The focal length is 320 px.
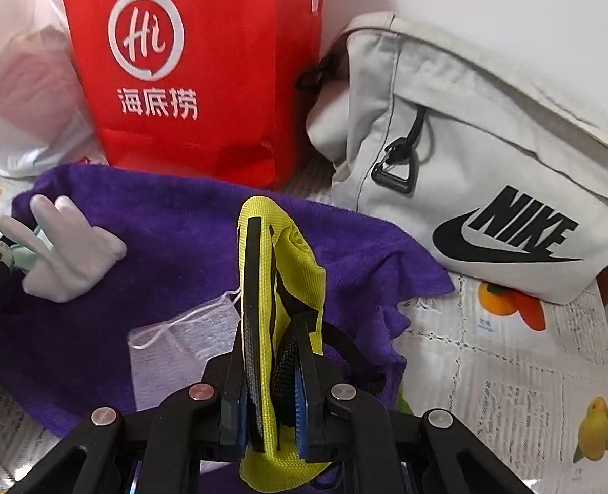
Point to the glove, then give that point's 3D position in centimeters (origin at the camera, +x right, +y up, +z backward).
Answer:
[71, 255], at (-17.1, -0.6, -18.8)

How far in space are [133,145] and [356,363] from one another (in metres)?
0.29

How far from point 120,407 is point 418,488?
17.2cm

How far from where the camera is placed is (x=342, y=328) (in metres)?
0.19

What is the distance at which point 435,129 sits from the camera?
0.19 metres

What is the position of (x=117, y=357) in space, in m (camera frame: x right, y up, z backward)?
(-0.121, -0.073, -0.173)

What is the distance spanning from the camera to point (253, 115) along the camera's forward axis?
0.744 ft

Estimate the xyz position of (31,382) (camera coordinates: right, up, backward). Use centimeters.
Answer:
(-17.4, -8.9, -13.3)

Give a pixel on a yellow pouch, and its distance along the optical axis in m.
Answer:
[291,271], 0.118 m

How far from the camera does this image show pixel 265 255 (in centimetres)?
8.9

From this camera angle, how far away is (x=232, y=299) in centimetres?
21.4

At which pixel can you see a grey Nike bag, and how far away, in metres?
(486, 158), 0.183 metres

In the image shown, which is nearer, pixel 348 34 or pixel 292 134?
pixel 348 34

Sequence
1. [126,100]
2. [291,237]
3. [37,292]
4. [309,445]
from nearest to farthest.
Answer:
[309,445]
[291,237]
[37,292]
[126,100]

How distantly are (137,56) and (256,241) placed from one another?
232 mm

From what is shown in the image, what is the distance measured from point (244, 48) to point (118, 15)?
0.12 m

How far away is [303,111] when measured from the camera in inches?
10.68

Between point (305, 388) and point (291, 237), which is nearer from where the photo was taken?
point (305, 388)

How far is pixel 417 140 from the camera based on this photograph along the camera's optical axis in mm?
203

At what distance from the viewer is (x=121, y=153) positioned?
29.8 centimetres
